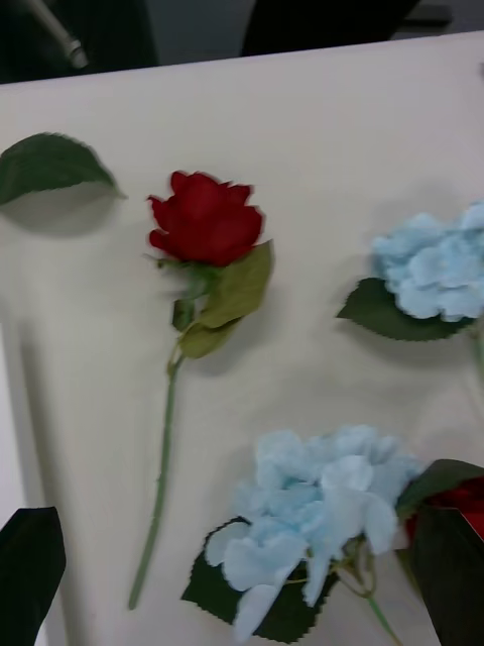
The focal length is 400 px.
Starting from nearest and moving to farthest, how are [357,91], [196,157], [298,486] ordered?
[298,486] → [196,157] → [357,91]

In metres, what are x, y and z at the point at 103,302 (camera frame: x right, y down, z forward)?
(-0.108, -0.017, 0.311)

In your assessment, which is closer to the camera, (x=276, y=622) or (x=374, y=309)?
(x=276, y=622)

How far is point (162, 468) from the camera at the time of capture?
29.7 centimetres

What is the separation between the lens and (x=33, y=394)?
0.291 meters

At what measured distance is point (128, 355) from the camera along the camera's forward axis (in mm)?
308

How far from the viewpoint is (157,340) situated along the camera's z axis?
1.028ft

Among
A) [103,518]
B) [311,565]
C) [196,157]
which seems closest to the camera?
[311,565]

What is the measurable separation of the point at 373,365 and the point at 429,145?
23.1cm

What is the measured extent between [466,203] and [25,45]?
4.072 feet

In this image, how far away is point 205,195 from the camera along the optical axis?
271 mm

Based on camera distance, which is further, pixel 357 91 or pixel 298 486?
pixel 357 91

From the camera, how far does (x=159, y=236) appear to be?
289 millimetres

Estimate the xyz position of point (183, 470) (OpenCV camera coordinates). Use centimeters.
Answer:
(-4.3, 11.2, 30.0)

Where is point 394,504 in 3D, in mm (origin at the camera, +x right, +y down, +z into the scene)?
(98, 114, 248)

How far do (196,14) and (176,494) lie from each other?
58.88 inches

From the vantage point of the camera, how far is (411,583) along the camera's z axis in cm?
31.4

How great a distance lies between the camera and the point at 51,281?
307 millimetres

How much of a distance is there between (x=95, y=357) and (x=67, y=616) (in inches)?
7.08

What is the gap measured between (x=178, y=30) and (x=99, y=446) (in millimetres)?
1402

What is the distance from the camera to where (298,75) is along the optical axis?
1.241ft

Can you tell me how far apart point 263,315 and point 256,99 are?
0.673 feet

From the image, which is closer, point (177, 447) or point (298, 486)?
point (298, 486)
